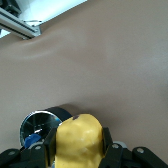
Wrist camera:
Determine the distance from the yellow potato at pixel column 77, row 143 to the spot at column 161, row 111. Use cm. approximately 36.6 centimetres
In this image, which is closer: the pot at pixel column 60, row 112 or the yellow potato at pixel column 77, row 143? the yellow potato
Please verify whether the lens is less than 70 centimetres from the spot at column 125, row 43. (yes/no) yes
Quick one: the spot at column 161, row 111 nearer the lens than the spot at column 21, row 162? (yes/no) no
